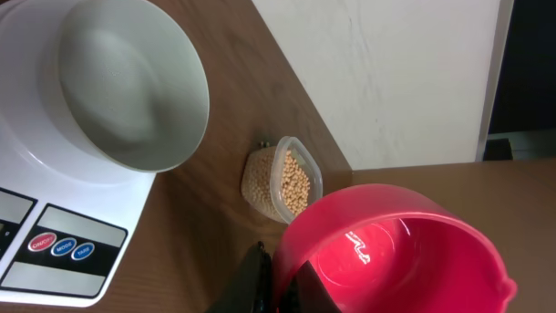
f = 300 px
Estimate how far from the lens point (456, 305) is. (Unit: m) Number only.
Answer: 0.104
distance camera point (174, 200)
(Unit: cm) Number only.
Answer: 32.3
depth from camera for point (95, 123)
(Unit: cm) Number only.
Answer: 21.2
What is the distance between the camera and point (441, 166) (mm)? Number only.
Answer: 883
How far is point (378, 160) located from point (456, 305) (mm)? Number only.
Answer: 855
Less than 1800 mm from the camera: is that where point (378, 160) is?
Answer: Yes.
